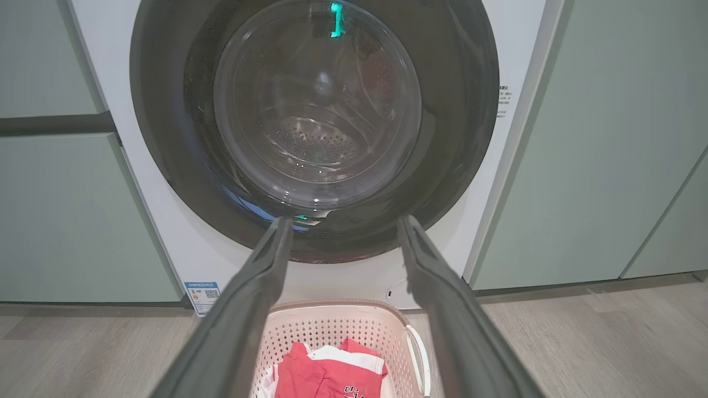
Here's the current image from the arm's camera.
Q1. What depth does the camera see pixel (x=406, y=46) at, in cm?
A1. About 34.2 cm from the camera.

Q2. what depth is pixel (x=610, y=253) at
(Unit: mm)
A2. Maybe 616 mm.

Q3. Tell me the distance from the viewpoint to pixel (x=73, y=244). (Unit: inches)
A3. About 19.5 in.

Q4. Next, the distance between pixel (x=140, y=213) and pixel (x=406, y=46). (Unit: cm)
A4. Somewhere around 51.0 cm.

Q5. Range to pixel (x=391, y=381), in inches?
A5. The camera is 20.4 in from pixel (x=391, y=381).

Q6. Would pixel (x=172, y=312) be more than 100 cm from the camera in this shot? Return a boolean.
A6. False

